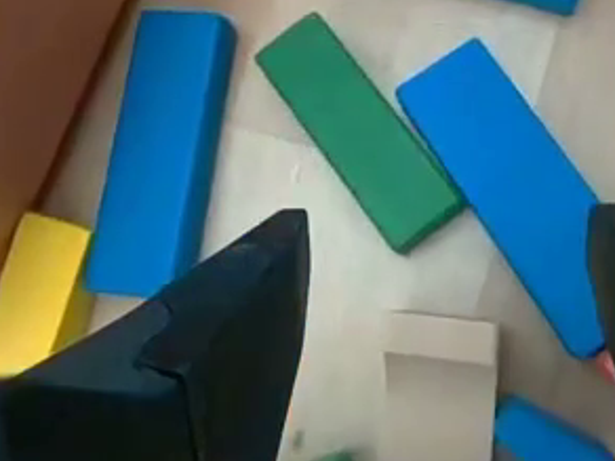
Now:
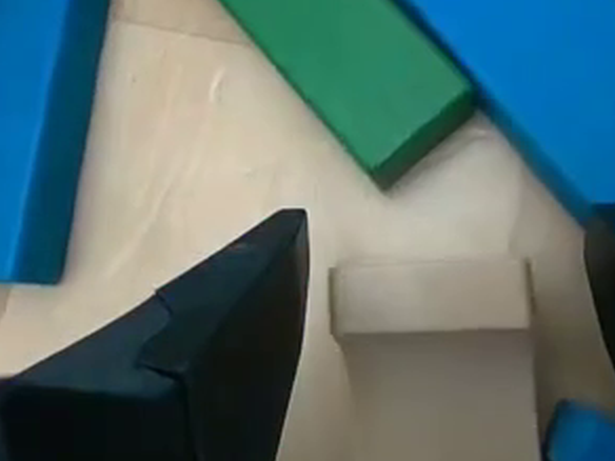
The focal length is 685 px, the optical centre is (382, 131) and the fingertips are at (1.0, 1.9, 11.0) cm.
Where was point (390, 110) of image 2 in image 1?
[408, 206]
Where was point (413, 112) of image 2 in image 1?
[423, 211]
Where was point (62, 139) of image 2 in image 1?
[196, 204]
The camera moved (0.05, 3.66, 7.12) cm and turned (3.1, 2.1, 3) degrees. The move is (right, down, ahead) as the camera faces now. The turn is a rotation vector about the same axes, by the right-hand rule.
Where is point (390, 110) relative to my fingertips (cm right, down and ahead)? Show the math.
Match in image 1: (408, 206)
Lens distortion: small
With the camera's turn undone = (408, 206) rotated by (-3.1, -2.1, -3) degrees = (388, 243)
Disparity in y = 243 − 110 = 133 px
Pixels from centre = 243 − 131 = 112 px
Depth = (focal length × move down − pixels from centre × move ahead) / disparity = (685 × 3.66 − 112 × 7.12) / 133 = (2507.1 − 797.44) / 133 = 1709.66 / 133 = 12.9 cm
Right of the camera = (x − centre x) × depth / focal length = (390 − 382) × 12.9 / 685 = 0.2 cm
Down from the camera = (y − centre y) × depth / focal length = (110 − 131) × 12.9 / 685 = -0.4 cm
Offset = (right, down, depth) − fingertips = (0.2, -0.4, 12.9) − (1.0, 1.9, 11.0) = (-0.8, -2.3, 1.9) cm
Between the fingers? no
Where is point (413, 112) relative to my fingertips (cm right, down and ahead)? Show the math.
Match in image 1: (423, 211)
Lens distortion: small
With the camera's turn undone = (423, 211) rotated by (-3.1, -2.1, -3) degrees = (403, 247)
Disparity in y = 247 − 112 = 135 px
Pixels from centre = 247 − 131 = 116 px
Depth = (focal length × move down − pixels from centre × move ahead) / disparity = (685 × 3.66 − 116 × 7.12) / 135 = (2507.1 − 825.92) / 135 = 1681.18 / 135 = 12.5 cm
Right of the camera = (x − centre x) × depth / focal length = (413 − 382) × 12.5 / 685 = 0.6 cm
Down from the camera = (y − centre y) × depth / focal length = (112 − 131) × 12.5 / 685 = -0.3 cm
Offset = (right, down, depth) − fingertips = (0.6, -0.3, 12.5) − (1.0, 1.9, 11.0) = (-0.4, -2.2, 1.5) cm
Between the fingers? no
